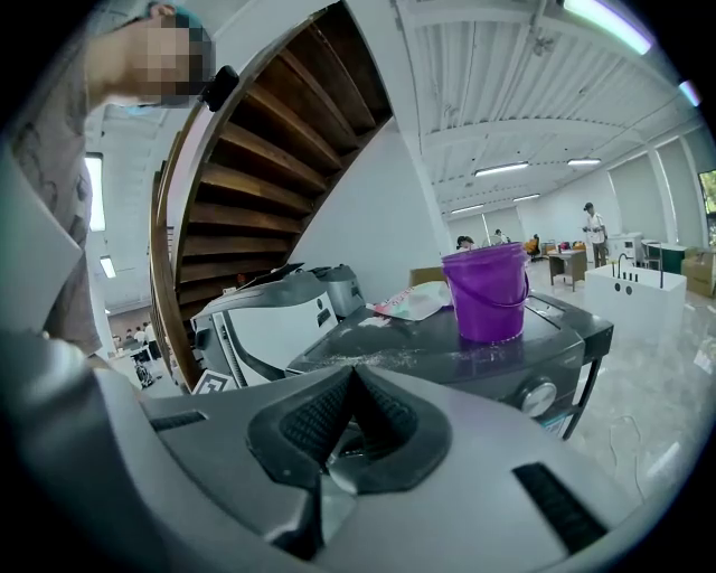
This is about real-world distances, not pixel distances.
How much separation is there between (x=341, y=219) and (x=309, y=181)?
0.48 m

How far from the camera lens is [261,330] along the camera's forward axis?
0.56 m

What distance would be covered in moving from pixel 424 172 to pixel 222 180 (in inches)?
82.14

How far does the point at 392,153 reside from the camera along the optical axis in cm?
140.9

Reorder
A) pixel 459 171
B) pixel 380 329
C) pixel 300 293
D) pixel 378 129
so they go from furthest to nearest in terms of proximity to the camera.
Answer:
1. pixel 459 171
2. pixel 378 129
3. pixel 300 293
4. pixel 380 329

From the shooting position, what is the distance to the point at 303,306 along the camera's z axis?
2.184ft

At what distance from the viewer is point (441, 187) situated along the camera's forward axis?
3.20 m

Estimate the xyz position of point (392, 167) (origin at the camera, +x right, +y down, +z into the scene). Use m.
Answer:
(0.332, -1.138, 1.436)

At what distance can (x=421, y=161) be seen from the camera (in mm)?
1818

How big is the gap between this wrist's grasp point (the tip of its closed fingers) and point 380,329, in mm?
380

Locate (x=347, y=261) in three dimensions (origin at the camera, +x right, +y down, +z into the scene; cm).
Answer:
(-10.9, -23.4, 171.0)

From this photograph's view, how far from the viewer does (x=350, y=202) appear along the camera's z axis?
159.7 cm

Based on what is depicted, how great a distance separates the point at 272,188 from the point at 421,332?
1514 millimetres

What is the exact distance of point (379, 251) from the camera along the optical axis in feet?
5.26

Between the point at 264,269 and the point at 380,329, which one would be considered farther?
the point at 264,269

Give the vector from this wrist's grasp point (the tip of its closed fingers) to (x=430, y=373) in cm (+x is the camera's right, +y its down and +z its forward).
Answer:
(11.9, 8.5, 12.6)

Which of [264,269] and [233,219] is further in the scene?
[264,269]

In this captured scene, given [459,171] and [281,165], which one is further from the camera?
[459,171]

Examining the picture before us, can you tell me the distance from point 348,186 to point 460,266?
1.65 metres

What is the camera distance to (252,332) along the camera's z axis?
557 mm

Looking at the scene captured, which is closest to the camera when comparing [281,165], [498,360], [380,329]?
[498,360]

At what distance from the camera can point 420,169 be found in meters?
1.56

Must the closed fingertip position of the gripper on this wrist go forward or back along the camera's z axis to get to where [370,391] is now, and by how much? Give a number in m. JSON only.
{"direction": "back", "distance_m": 0.020}

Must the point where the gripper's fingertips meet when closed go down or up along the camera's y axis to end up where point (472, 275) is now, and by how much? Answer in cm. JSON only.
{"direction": "up", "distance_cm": 6.7}

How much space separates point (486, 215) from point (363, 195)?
4.23 m

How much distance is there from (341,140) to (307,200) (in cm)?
70.0

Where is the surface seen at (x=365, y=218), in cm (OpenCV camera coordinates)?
(7.1, -64.0, 158.8)
